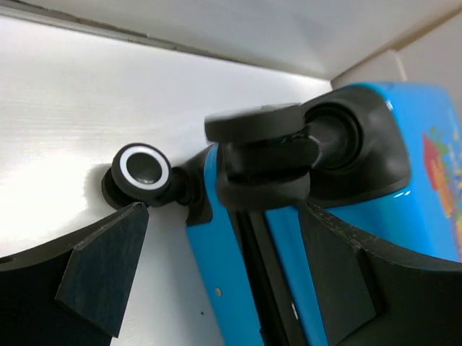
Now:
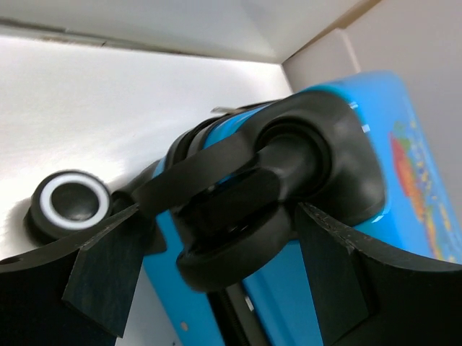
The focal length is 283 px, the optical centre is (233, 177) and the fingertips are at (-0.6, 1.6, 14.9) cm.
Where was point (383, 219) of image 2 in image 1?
[405, 196]
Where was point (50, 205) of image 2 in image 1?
[126, 169]
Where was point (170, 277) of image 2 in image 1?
[211, 244]
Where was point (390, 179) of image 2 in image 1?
[416, 167]
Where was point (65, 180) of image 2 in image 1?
[138, 150]
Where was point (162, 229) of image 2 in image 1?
[209, 201]
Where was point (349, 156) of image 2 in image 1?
[378, 141]
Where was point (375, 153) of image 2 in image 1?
[403, 143]
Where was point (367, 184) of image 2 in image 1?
[392, 167]
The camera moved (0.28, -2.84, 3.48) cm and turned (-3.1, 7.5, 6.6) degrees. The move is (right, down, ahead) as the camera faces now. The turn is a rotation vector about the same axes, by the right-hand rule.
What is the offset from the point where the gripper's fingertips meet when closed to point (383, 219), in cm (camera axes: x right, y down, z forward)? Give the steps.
Match in image 1: (405, 196)
Lens distortion: small
Without the rotation = (405, 196) rotated by (3.1, -7.5, -6.6) degrees = (358, 163)
Disparity in y = 163 - 219 = -56 px
Pixels from centre = 163 - 177 = -14 px
Depth = (focal length * move down - pixels from centre * move ahead) / disparity = (283 * (-2.84) - (-14) * 3.48) / (-56) = (-803.72 - (-48.72)) / (-56) = -755 / (-56) = 13.5 cm
Right of the camera = (x - centre x) * depth / focal length = (383 - 233) * 13.5 / 283 = 7.2 cm
Down from the camera = (y - centre y) * depth / focal length = (219 - 177) * 13.5 / 283 = 2.0 cm
From the fingertips = (right, down, depth) - fingertips = (7.2, 2.0, 13.5) - (-0.6, 1.6, 14.9) = (7.8, 0.4, -1.4) cm
Between the fingers? no
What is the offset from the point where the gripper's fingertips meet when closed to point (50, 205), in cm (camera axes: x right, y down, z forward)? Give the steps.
Match in image 1: (126, 169)
Lens distortion: small
Without the rotation = (126, 169) rotated by (3.1, -7.5, -6.6) degrees = (80, 168)
Disparity in y = 168 - 205 = -37 px
Pixels from centre = 168 - 177 = -9 px
Depth = (focal length * move down - pixels from centre * move ahead) / disparity = (283 * (-2.84) - (-9) * 3.48) / (-37) = (-803.72 - (-31.32)) / (-37) = -772.4 / (-37) = 20.9 cm
Right of the camera ~ -13.7 cm
Down from the camera ~ 2.1 cm
From the fingertips = (right, down, depth) - fingertips = (-13.7, 2.1, 20.9) - (-0.6, 1.6, 14.9) = (-13.1, 0.5, 6.0) cm
Between the fingers? no
